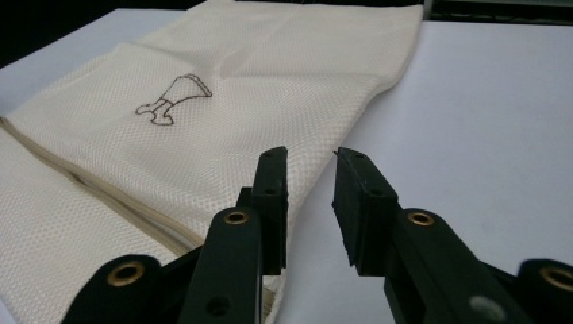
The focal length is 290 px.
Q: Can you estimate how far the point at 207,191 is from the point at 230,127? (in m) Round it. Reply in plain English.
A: The estimated distance from the point at 207,191 to the point at 230,127 is 0.08 m.
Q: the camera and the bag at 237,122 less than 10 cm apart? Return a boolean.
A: False
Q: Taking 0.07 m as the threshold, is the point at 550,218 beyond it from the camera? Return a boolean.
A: True
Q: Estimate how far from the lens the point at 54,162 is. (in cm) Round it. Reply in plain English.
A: In camera coordinates, the point at 54,162 has a depth of 27 cm.
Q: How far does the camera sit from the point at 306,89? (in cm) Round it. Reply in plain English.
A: In this image, the depth of the point at 306,89 is roughly 27 cm.
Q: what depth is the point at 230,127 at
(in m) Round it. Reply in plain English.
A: The point at 230,127 sits 0.27 m from the camera.
